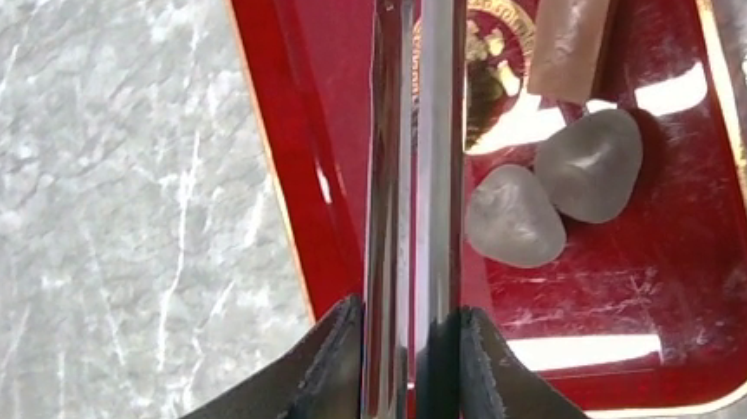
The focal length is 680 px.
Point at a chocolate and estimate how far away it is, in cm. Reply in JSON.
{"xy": [576, 4], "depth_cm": 19.6}
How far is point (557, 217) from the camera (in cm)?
21.0
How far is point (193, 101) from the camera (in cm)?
31.1
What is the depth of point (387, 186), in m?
0.153
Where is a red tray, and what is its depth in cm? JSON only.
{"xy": [654, 319], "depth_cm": 21.8}
